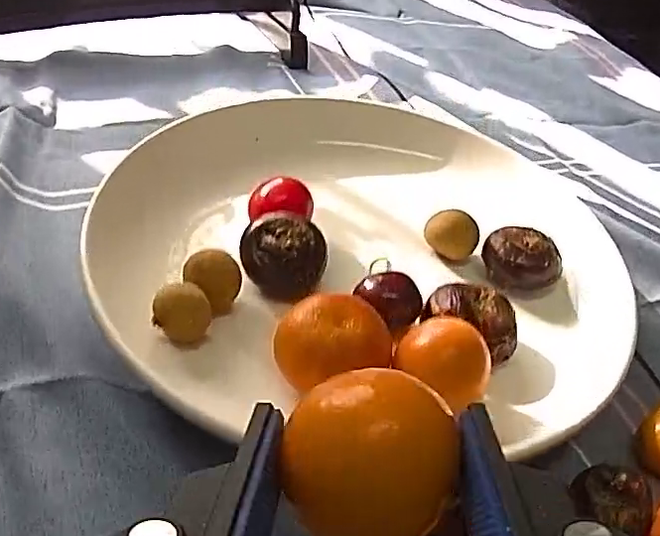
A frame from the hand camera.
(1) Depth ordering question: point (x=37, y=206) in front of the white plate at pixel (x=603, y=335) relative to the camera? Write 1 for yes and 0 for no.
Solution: 0
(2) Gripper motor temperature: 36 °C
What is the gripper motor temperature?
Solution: The gripper motor temperature is 36 °C.
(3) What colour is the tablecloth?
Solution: Greyish blue with white stripes
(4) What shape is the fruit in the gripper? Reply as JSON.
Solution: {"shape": "round"}
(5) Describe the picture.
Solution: A gripper holds an orange fruit in front of a pale plate with assorted small fruits on a striped cloth.
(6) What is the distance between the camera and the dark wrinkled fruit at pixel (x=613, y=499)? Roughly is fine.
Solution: Maybe 194 millimeters.
